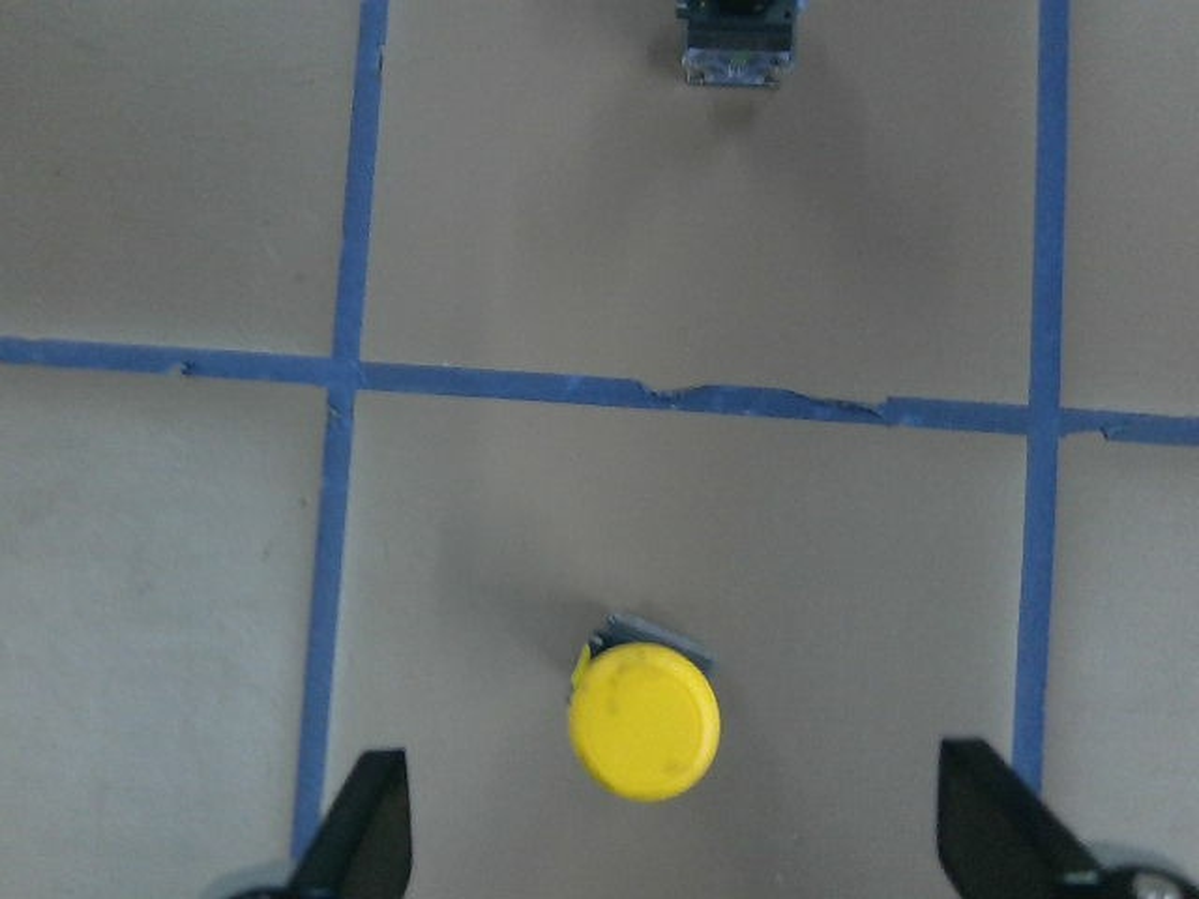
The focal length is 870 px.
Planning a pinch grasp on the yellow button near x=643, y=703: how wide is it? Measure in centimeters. About 4 centimetres.
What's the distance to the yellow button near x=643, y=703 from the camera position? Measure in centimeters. About 22 centimetres.
